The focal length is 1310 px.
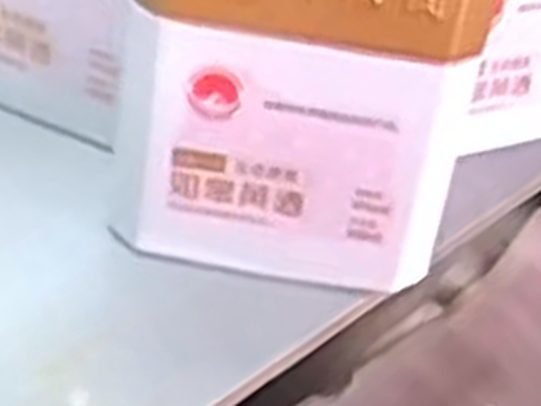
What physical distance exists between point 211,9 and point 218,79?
2.4 cm

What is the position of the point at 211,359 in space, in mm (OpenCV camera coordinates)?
(-19, 52, 437)

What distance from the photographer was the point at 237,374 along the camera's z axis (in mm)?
438

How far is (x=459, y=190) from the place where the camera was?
518mm

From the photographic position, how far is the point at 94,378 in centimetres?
40.5

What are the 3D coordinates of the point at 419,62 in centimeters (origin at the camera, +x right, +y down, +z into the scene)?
(4.5, -4.3, 40.0)

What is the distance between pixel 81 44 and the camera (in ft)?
1.57

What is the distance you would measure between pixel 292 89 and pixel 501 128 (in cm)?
14.9

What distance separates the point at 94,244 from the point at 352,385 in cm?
18.6

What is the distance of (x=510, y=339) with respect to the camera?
0.63 meters

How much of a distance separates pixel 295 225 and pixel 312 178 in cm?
1.9

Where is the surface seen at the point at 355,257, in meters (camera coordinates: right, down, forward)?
(0.028, 0.018, 0.440)

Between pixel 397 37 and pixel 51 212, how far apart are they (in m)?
0.14

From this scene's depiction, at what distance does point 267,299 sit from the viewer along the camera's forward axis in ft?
1.46

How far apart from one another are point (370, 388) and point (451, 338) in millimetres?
56

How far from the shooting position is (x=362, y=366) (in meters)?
0.60

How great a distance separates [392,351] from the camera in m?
0.61

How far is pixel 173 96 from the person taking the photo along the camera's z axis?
41.5 centimetres
